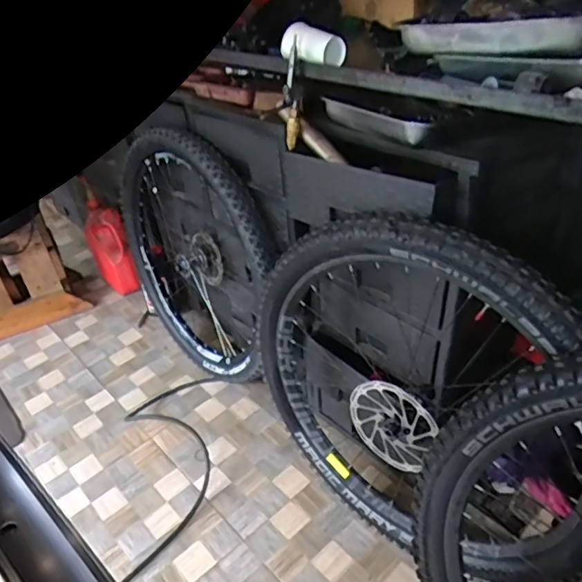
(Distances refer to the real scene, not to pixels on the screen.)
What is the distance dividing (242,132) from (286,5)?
0.253 m

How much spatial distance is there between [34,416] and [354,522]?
93.2cm

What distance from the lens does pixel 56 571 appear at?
24.6 centimetres

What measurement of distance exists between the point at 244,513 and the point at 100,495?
0.350 metres

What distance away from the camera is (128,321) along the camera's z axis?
1.814m

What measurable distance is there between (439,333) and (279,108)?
0.489 metres

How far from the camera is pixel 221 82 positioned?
3.763 feet

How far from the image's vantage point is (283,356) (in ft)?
3.595

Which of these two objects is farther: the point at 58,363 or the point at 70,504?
the point at 58,363

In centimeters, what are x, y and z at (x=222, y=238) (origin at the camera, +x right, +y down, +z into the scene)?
(-17.8, -13.5, 138.9)

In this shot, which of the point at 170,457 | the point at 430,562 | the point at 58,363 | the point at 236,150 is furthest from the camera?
the point at 58,363

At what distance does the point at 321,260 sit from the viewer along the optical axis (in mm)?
885

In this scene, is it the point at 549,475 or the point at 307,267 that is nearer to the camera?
the point at 307,267

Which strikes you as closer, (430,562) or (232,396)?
(430,562)

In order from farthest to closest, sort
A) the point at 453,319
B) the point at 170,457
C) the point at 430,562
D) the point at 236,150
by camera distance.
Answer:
the point at 170,457 > the point at 236,150 > the point at 453,319 > the point at 430,562

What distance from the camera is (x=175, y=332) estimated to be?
1.627 metres

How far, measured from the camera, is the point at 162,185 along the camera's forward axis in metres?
1.433

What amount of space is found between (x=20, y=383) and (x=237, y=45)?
118.9 centimetres

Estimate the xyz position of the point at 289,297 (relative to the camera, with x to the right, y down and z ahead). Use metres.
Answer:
(-0.003, 0.012, 0.995)

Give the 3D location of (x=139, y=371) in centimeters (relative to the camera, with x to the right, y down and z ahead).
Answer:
(-44.9, 23.9, 159.5)

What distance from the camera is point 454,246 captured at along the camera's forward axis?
71.9 cm

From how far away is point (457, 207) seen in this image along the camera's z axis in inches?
32.88

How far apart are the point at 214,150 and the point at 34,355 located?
0.970 m
